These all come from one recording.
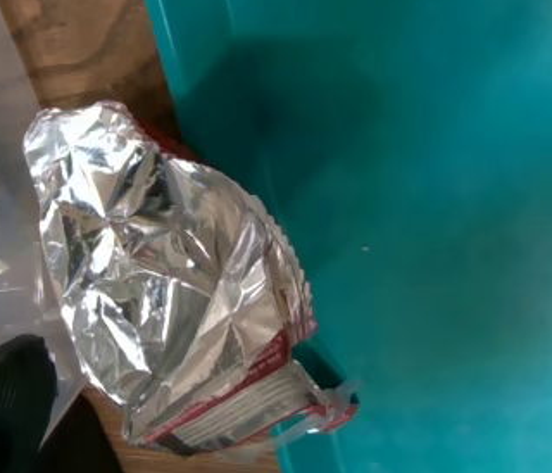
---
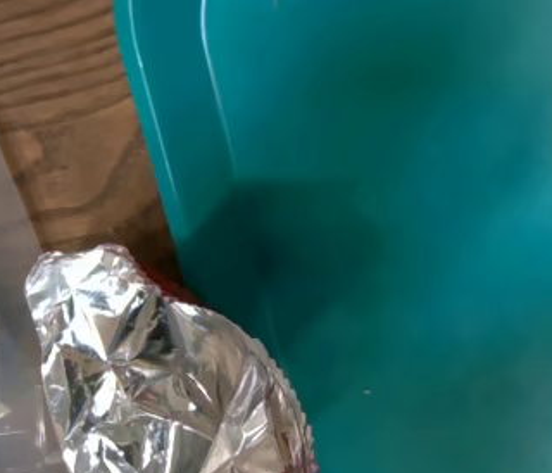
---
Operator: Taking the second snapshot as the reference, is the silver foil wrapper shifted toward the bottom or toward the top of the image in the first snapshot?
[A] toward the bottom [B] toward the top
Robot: B
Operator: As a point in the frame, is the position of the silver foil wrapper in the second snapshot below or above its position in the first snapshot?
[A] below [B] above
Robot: A
